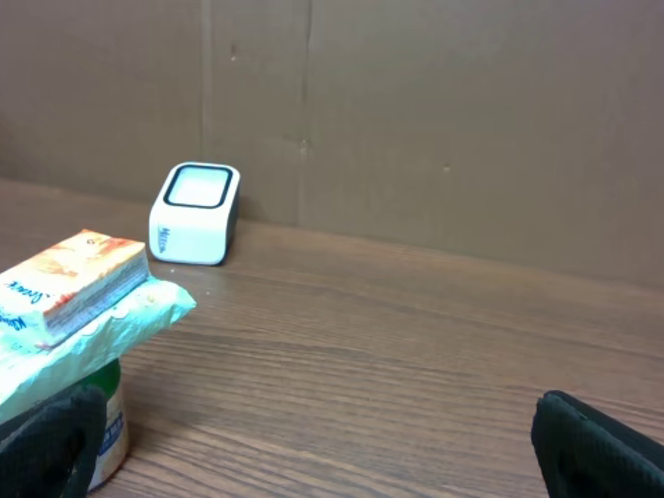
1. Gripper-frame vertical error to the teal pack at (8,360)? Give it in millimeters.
67 millimetres down
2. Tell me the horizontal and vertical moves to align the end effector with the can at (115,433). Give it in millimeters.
123 millimetres to the left / 141 millimetres down
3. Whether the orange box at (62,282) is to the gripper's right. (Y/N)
N
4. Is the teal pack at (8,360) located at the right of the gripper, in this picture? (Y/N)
N
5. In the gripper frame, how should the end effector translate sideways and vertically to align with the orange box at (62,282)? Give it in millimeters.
134 millimetres to the left / 41 millimetres down
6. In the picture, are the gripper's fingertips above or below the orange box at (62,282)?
below
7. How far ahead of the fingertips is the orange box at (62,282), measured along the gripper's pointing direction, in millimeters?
129 millimetres
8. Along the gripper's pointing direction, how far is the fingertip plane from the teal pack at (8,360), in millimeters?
98 millimetres
